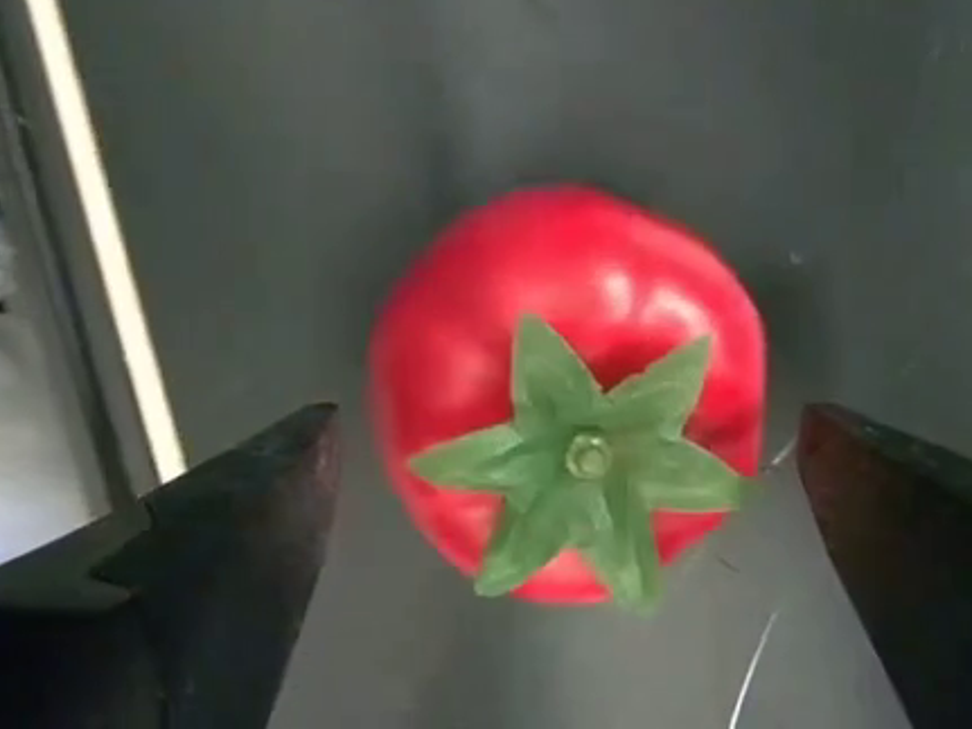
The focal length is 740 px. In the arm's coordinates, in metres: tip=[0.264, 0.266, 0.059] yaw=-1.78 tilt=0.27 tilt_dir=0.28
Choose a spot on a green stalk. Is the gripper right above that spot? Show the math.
Green stalk: at (569, 378)
Spot straight below the gripper: (591, 448)
Offset right in the image ≈ -0.003 m
Offset up in the image ≈ 0.012 m
Image right, in the arm's axes = (cos(yaw), sin(yaw)) = (cos(-1.78), sin(-1.78)) = (-0.208, -0.978)
Image up, in the arm's axes = (-sin(yaw), cos(yaw)) = (0.978, -0.208)
Move = offset right × image right + offset up × image up = -0.003 × (-0.208, -0.978) + 0.012 × (0.978, -0.208) = (0.012, 0.000) m
New position = tip + move = (0.264, 0.266) + (0.012, 0.000) = (0.276, 0.266) m
Distance to move = √(0.012² + 0.000²) = 0.012 m
Lined up (within 0.02 m)? 0.012 < 0.02, so yes
